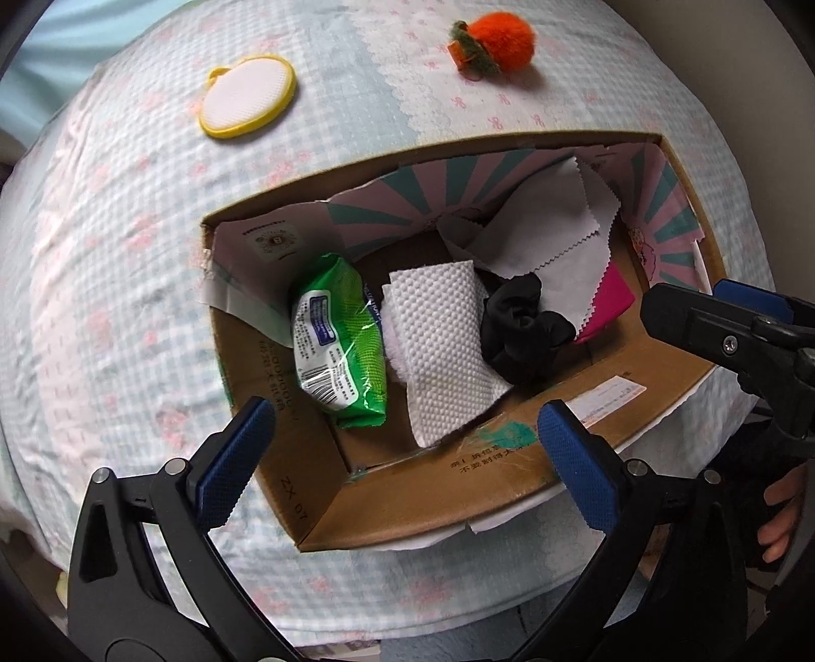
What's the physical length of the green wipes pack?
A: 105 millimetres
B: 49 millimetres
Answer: A
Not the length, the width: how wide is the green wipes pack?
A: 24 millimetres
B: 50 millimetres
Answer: B
